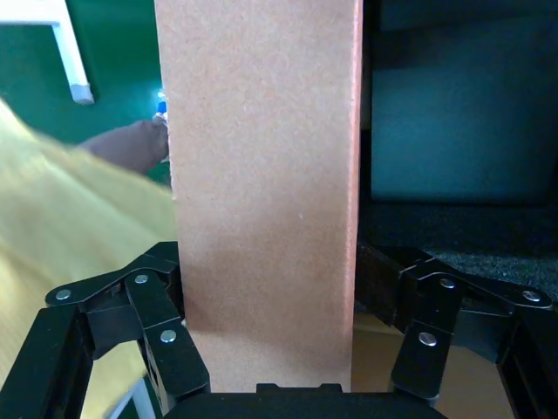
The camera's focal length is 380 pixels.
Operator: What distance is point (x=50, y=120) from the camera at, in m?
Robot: about 1.015m
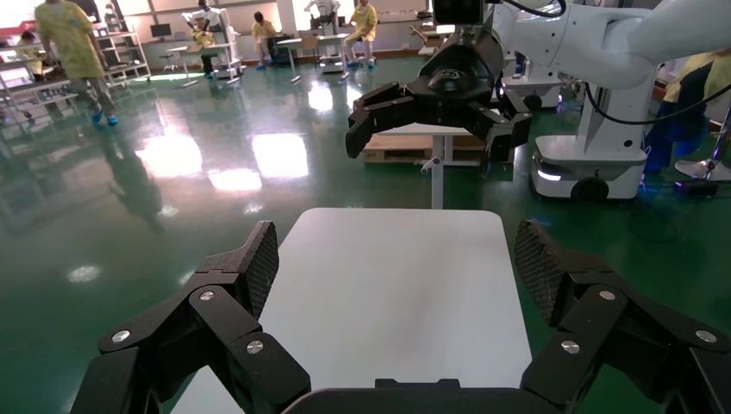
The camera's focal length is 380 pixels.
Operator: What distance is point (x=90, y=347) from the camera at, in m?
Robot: about 1.630m
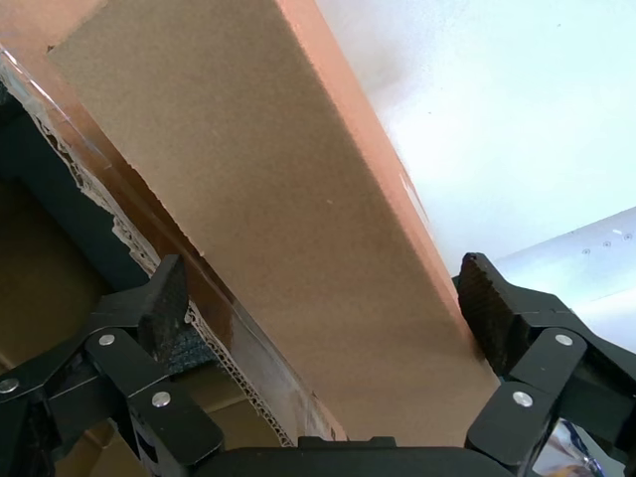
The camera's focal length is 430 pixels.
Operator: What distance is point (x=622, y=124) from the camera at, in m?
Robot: about 0.375m
